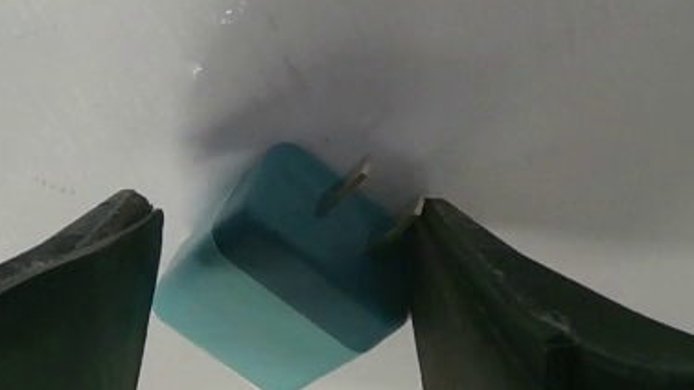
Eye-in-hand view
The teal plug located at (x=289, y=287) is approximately 1.5 inches in width.
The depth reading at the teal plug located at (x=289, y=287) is 5.2 inches.
